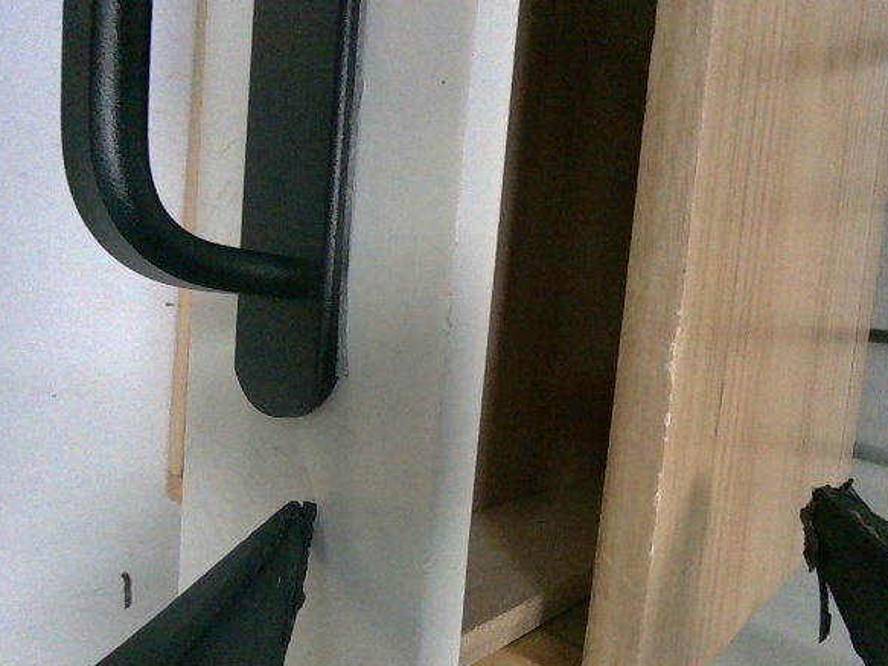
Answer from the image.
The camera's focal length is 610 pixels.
Where is the handle near (107,31) relative to my fingertips, in my own frame? left 0.051m, up 0.069m, forward 0.003m
